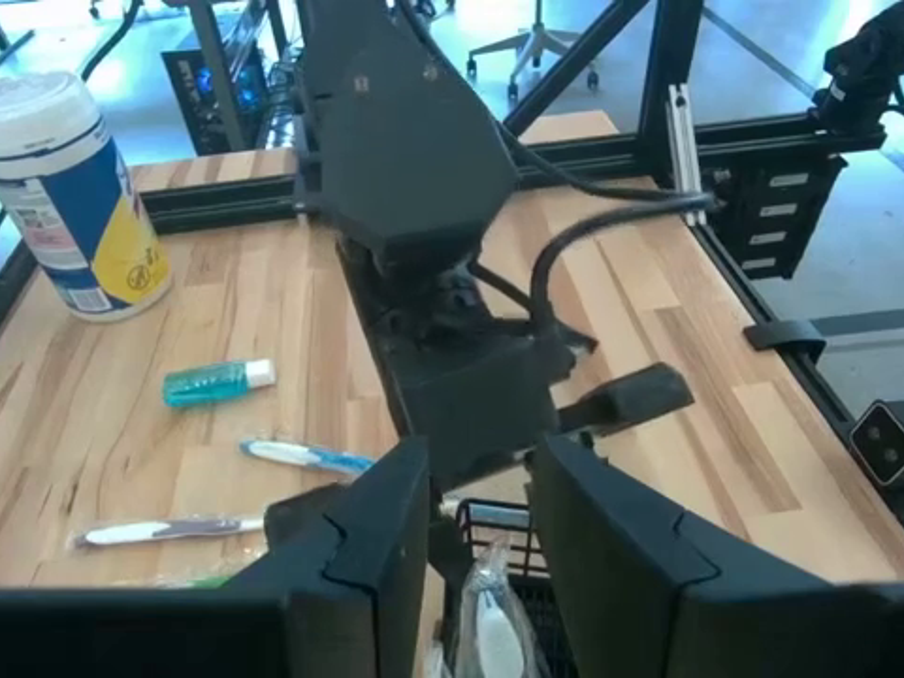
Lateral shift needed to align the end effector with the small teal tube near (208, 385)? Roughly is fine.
left by 20 cm

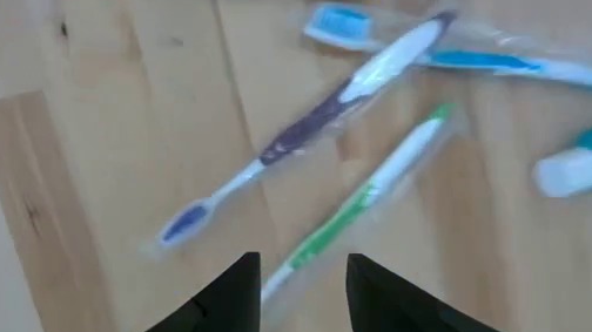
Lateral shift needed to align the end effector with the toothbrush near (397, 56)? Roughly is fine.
right by 6 cm

